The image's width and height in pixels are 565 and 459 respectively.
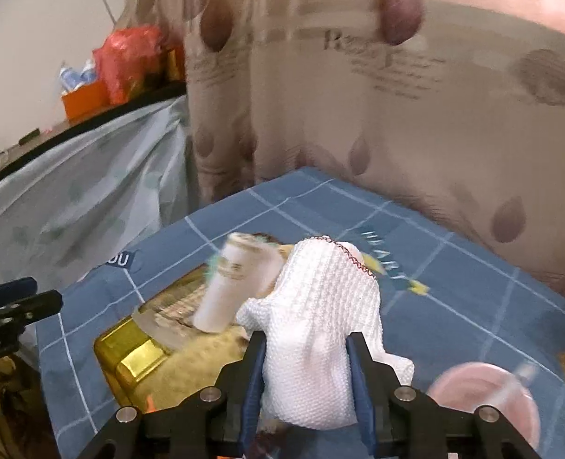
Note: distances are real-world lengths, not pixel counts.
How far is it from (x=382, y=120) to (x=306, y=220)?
0.698 ft

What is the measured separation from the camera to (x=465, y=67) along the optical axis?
0.284m

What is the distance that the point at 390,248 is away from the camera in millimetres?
384

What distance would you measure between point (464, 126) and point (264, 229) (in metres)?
0.338

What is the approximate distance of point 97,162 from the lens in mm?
640

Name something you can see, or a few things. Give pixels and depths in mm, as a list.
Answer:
- white cloth (318, 337): 98 mm

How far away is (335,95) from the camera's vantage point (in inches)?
18.90

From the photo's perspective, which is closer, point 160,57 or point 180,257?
point 180,257

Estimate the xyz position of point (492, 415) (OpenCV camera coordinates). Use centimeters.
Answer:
(5.8, 5.0, 5.0)

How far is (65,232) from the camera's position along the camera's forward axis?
0.631 metres

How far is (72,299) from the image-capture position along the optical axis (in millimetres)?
323

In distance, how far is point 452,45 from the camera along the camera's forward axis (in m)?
0.281

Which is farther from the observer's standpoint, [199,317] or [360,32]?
[360,32]

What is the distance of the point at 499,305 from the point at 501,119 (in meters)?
0.252

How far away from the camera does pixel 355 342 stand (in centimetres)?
9.9

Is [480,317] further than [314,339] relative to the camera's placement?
Yes

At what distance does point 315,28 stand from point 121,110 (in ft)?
1.780

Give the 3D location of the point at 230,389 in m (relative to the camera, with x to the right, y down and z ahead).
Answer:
(-0.016, 0.047, 0.074)
